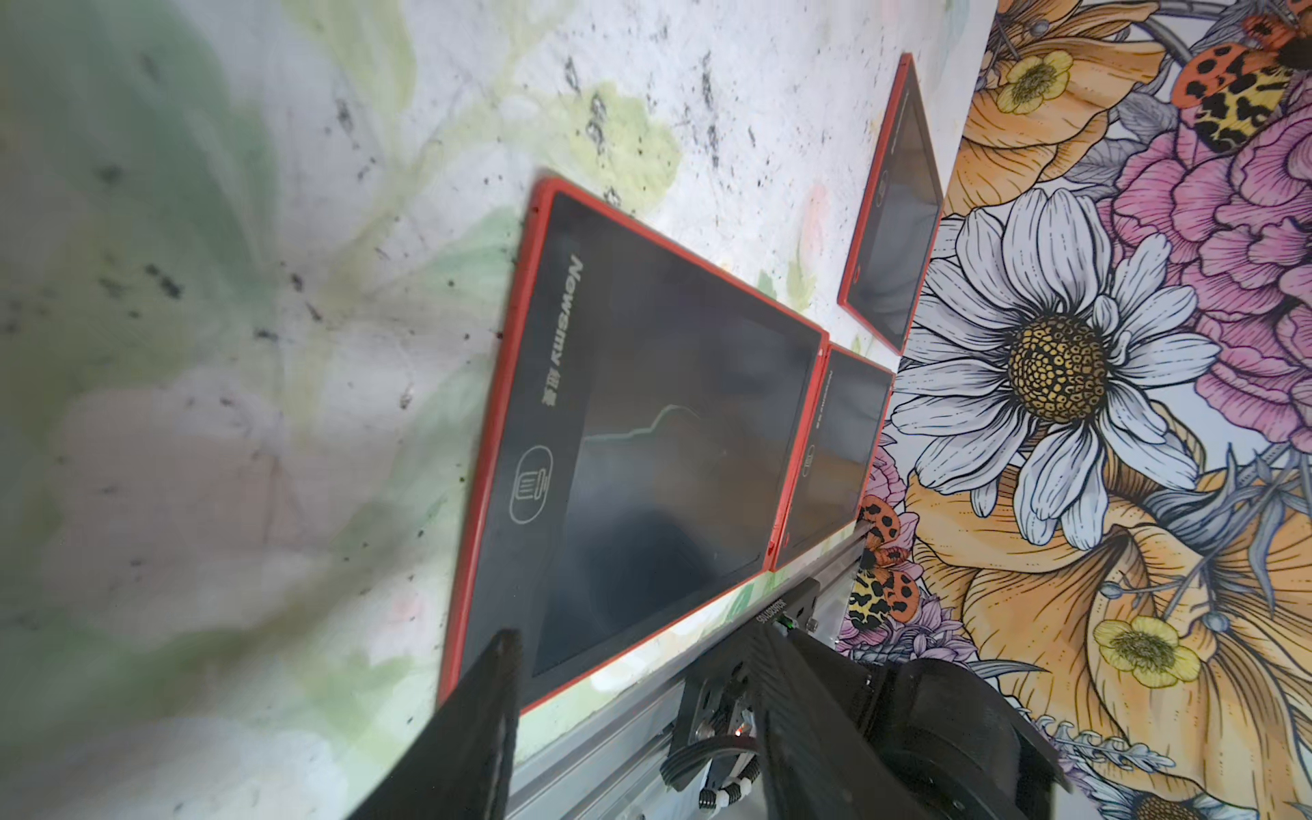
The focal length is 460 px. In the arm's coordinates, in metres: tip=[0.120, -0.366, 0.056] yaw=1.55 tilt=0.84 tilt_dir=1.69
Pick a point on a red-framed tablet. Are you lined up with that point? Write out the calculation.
Red-framed tablet: pixel (639, 462)
Spot straight below the gripper: (510, 550)
Gap right in the picture ≈ 0.054 m
Gap up in the picture ≈ 0.003 m
Picture right, in the arm's axes = (cos(yaw), sin(yaw)) = (cos(1.55), sin(1.55)) = (0.021, 1.000)
Picture up, in the arm's axes = (-sin(yaw), cos(yaw)) = (-1.000, 0.021)
Move = gap right · picture right + gap up · picture up = 0.054 · (0.021, 1.000) + 0.003 · (-1.000, 0.021) = (-0.002, 0.054) m
New position = tip + move = (0.120, -0.366) + (-0.002, 0.054) = (0.118, -0.312) m
Distance to move = √((-0.002)² + 0.054²) = 0.054 m
Lined up (within 0.02 m)? 0.054 ≥ 0.02, so no
